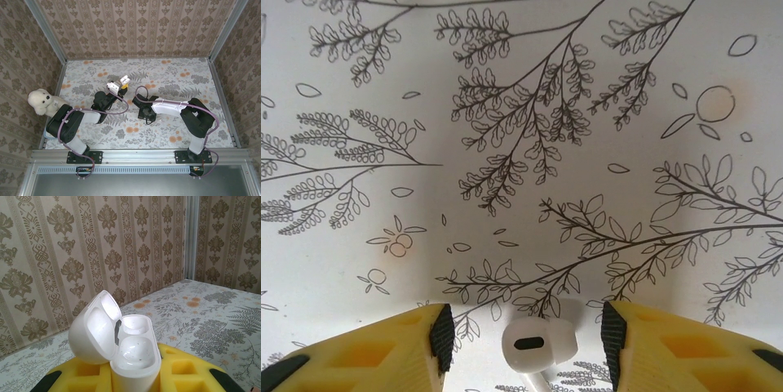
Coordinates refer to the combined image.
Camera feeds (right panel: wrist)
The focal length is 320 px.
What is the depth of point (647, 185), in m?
0.085
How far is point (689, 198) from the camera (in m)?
0.085
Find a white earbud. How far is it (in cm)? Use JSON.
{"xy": [542, 341], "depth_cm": 9.3}
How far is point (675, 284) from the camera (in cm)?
9.2
